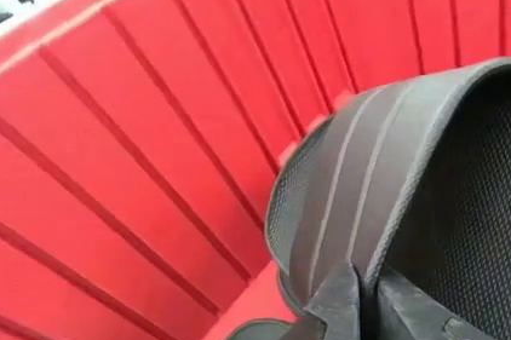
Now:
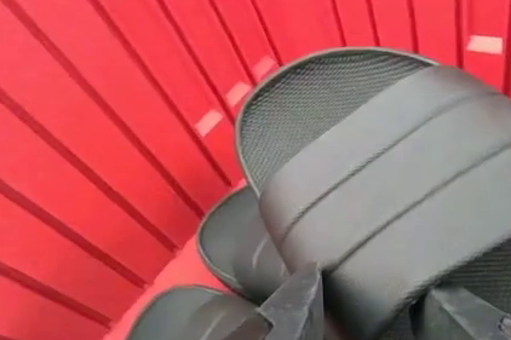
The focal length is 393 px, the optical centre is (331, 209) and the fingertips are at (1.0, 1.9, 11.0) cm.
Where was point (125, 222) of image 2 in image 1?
[204, 247]
